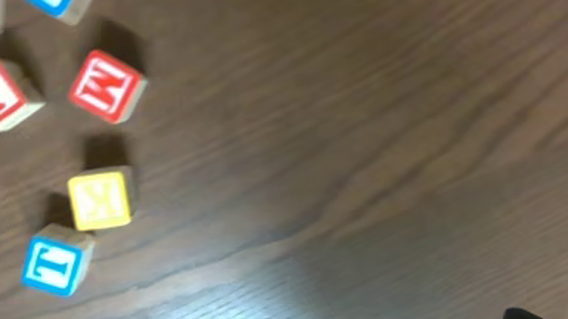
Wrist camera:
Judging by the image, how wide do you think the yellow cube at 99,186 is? 3.4 cm.
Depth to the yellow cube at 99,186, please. 26.9 cm.
